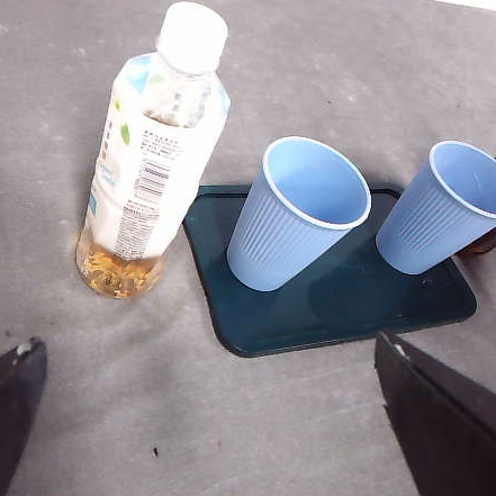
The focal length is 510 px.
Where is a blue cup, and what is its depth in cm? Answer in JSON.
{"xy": [307, 198], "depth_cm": 40.7}
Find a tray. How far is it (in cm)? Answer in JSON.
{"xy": [350, 296], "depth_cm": 44.2}
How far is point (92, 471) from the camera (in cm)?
30.3
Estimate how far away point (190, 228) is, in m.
0.43
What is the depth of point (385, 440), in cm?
37.5
